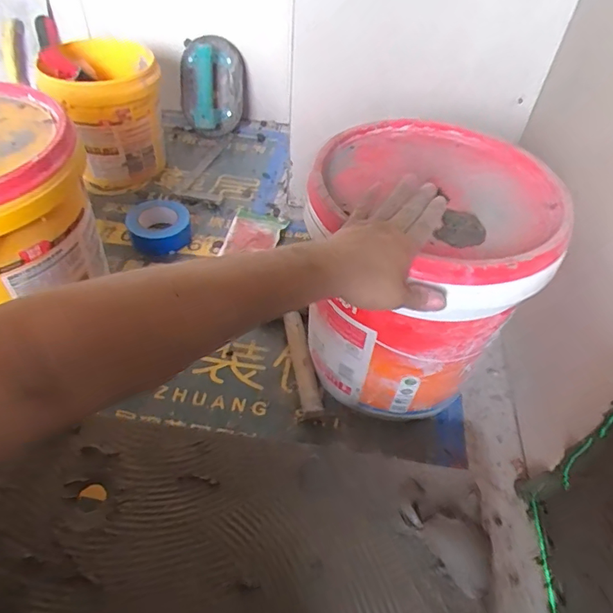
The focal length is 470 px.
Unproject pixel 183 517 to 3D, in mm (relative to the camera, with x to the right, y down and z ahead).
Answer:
(-138, 237, 528)

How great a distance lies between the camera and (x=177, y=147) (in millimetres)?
1214

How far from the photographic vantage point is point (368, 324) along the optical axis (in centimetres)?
58.0

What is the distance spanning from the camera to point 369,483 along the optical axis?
1.810 ft

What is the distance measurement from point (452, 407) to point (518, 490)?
146 millimetres

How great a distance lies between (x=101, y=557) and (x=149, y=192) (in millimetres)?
780

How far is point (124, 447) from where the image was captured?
56.2 cm

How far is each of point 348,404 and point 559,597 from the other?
363 millimetres

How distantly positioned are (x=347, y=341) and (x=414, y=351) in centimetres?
9.4

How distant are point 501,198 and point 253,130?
2.906 ft

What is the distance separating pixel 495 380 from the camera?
31.47 inches

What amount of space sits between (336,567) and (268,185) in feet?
2.83

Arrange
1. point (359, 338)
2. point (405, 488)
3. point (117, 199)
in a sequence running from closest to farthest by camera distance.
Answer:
point (405, 488) < point (359, 338) < point (117, 199)

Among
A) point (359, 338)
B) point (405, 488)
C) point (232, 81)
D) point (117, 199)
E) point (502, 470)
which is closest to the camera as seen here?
point (405, 488)

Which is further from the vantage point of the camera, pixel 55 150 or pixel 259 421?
pixel 259 421

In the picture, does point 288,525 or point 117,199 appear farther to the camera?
point 117,199

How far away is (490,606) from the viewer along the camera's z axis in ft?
1.90

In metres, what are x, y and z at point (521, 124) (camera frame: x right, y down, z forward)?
(0.404, -0.342, 0.886)

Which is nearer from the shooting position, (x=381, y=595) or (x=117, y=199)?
(x=381, y=595)

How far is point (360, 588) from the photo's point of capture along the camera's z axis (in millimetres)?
493

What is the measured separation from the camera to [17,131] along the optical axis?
0.59 metres

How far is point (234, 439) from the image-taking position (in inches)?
22.88

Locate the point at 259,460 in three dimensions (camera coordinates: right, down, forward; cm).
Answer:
(-5.7, 18.6, 57.0)
